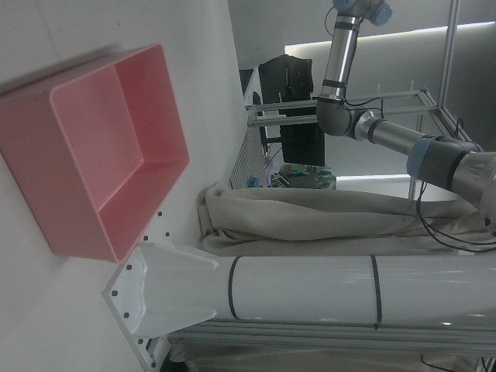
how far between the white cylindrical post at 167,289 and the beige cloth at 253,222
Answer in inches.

approximately 15.0 in

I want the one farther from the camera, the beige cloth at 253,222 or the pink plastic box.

the beige cloth

